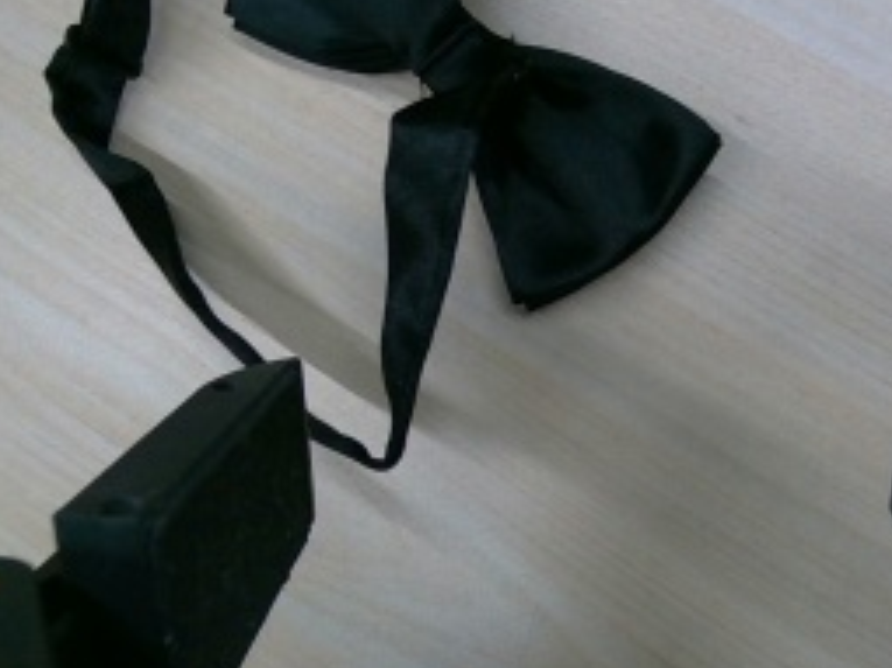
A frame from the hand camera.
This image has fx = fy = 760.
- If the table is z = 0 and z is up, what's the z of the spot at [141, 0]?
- Its height is 0.0cm.
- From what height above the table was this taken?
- It's 15.3cm up.
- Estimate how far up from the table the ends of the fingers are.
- I'd estimate 4.0cm.
